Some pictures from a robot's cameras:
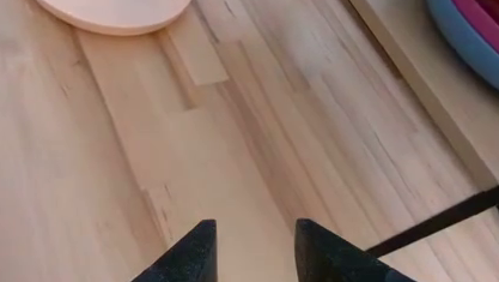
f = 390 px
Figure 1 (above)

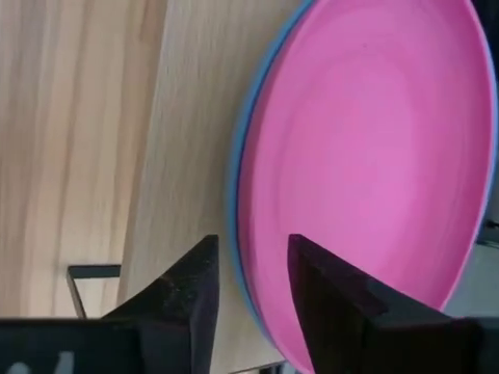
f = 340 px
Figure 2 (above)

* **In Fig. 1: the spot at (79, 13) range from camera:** 387 mm.
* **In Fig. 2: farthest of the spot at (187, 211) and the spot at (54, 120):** The spot at (54, 120).
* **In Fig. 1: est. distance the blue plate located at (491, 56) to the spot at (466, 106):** 35 mm.
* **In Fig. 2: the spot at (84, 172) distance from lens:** 253 mm.
